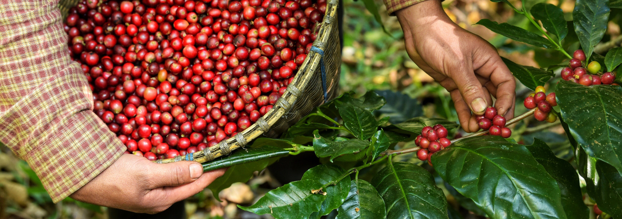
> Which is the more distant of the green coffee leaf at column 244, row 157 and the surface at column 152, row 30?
surface at column 152, row 30
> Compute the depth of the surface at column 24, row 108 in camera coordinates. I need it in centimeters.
51.1
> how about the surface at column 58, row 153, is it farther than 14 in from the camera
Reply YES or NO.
YES
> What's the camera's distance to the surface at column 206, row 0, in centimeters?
69.2
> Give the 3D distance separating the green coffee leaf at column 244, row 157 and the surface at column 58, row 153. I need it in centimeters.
21.4
